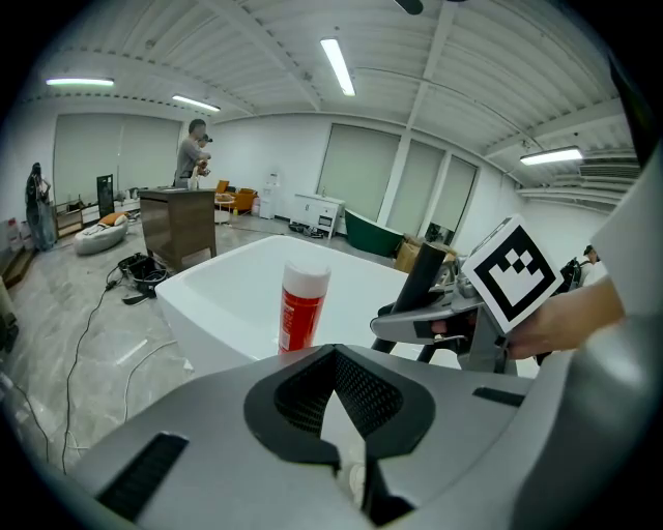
1. depth of the spot at pixel (248, 305)
I need it in meters. Return JSON.
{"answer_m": 0.67}
2. depth of the spot at pixel (467, 237)
I need it in meters. Return JSON.
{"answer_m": 2.77}
3. depth of the spot at pixel (190, 313)
I need it in meters. Return JSON.
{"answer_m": 0.27}
4. depth of the spot at pixel (382, 186)
I need it in meters. Return JSON.
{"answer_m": 3.00}
5. depth of the spot at pixel (436, 182)
I need it in meters. Return JSON.
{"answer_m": 2.66}
